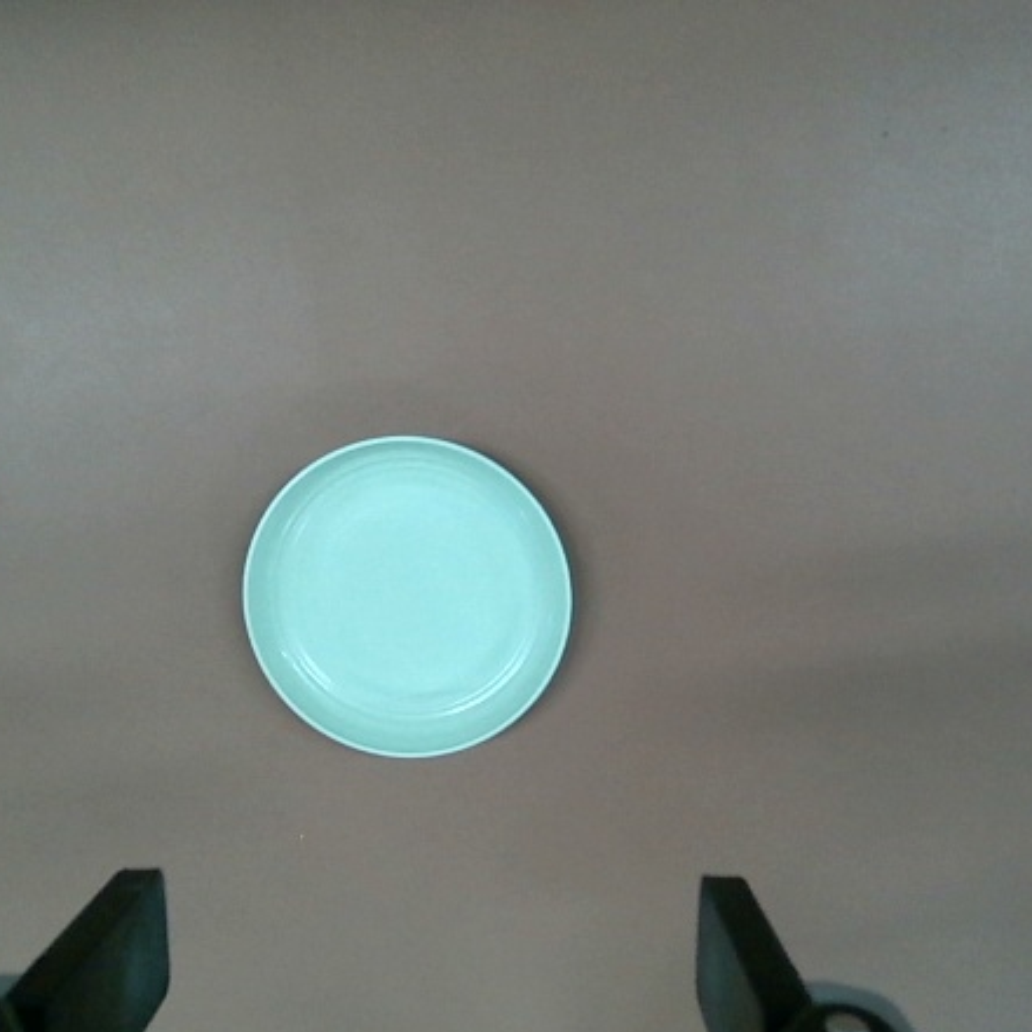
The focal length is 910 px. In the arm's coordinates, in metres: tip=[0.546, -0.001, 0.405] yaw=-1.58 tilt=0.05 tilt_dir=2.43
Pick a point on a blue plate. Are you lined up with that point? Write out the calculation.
Blue plate: at (409, 587)
Going straight down, the gripper lands at: (499, 561)
Gap right in the picture ≈ -0.056 m
Gap up in the picture ≈ -0.017 m
Picture right, in the arm's axes = (cos(yaw), sin(yaw)) = (cos(-1.58), sin(-1.58)) = (-0.009, -1.000)
Picture up, in the arm's axes = (-sin(yaw), cos(yaw)) = (1.000, -0.009)
Move = gap right × picture right + gap up × picture up = -0.056 × (-0.009, -1.000) + (-0.017) × (1.000, -0.009) = (-0.016, 0.056) m
Target = tip + move = (0.546, -0.001) + (-0.016, 0.056) = (0.530, 0.055) m
Length of the move = √((-0.016)² + 0.056²) = 0.058 m
Lined up (within 0.02 m)? 0.058 ≥ 0.02, so no
